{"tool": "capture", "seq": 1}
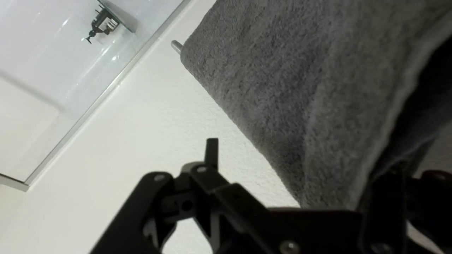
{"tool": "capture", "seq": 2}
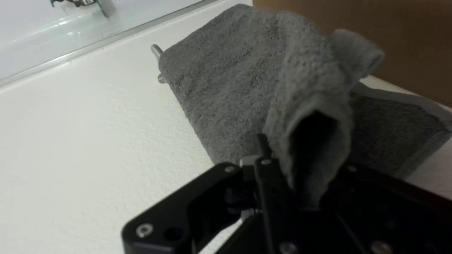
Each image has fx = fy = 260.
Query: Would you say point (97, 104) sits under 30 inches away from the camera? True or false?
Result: true
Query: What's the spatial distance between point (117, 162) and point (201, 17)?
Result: approx 23.5 inches
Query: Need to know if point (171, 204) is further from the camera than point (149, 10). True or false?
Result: false
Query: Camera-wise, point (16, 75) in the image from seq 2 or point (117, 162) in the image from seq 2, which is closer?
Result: Point (117, 162) in the image from seq 2, by the look of it.
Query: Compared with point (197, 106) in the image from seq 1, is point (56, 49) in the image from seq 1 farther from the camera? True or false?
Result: true
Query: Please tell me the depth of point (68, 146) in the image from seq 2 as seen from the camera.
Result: About 17.9 inches from the camera.
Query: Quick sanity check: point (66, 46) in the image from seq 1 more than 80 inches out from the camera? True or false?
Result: false
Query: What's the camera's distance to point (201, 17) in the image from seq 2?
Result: Point (201, 17) in the image from seq 2 sits about 32.5 inches away.
